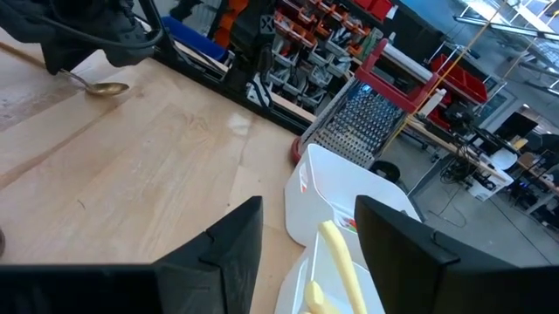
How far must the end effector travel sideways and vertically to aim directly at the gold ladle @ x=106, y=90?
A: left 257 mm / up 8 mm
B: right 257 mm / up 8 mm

A

